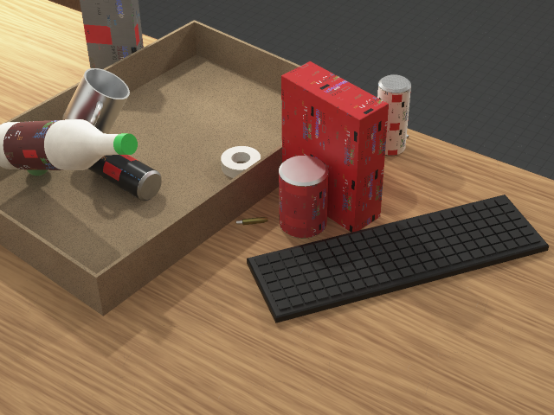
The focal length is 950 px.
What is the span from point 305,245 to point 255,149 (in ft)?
0.893

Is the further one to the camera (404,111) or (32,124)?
(404,111)

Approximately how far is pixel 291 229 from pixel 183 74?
1.682 feet

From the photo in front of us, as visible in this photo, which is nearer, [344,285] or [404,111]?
[344,285]

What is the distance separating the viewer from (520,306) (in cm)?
134.9

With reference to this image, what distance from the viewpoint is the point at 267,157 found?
4.931 ft

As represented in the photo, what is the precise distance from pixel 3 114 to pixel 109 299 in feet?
1.847

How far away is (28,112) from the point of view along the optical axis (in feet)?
5.282

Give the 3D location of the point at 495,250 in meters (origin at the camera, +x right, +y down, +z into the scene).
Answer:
(0.324, 0.064, 1.416)

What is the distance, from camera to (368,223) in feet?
4.874

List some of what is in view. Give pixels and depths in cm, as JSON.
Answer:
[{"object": "can", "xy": [303, 196], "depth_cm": 140.7}]

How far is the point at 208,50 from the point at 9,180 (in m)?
0.489

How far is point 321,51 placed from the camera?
12.067ft

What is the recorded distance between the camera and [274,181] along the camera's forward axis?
1.549 metres

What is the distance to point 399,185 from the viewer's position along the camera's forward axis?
5.128 ft

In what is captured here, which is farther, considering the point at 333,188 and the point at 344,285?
the point at 333,188

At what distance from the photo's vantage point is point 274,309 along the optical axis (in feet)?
4.367

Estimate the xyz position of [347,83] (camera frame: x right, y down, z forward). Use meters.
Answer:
(0.104, -0.183, 1.408)
